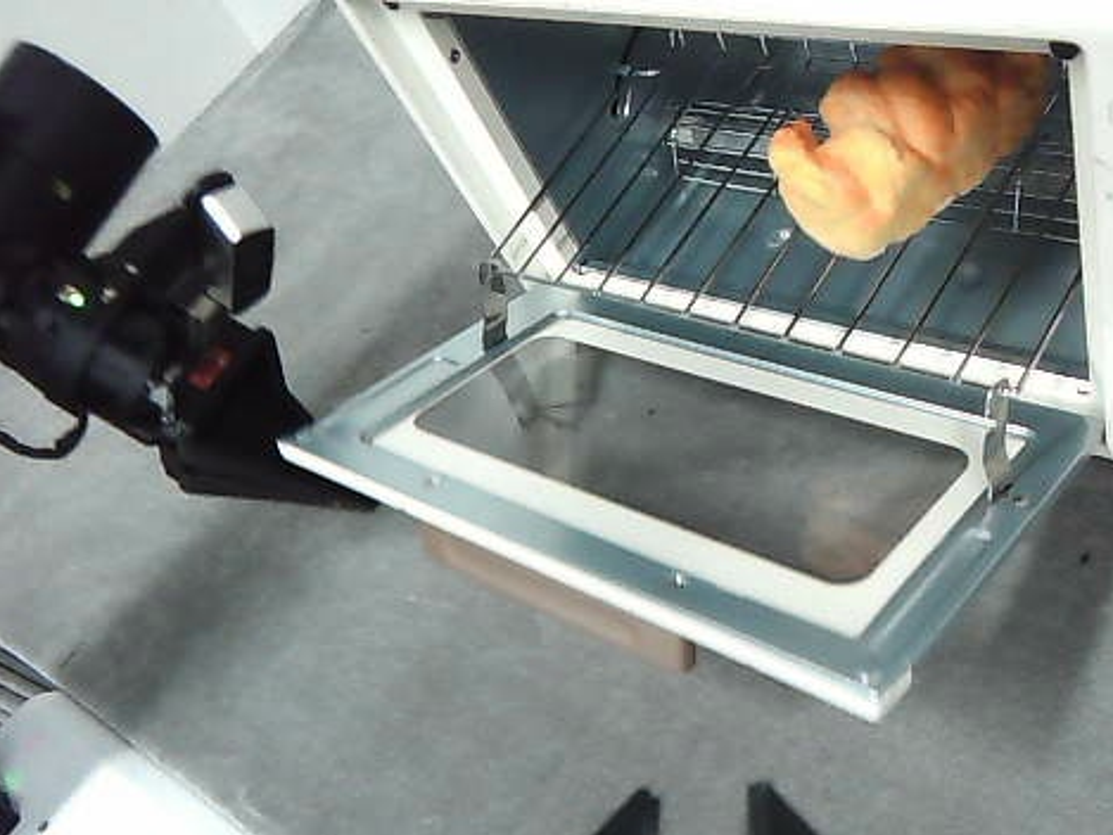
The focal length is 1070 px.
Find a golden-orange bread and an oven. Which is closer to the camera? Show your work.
Golden-orange bread: pixel (919, 124), depth: about 33.8 cm
Oven: pixel (760, 440), depth: about 42.2 cm
Comparison: 33.8 < 42.2
Closer: golden-orange bread
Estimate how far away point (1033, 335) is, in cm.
39.7
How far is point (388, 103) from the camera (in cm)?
76.4
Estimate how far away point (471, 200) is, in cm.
51.8
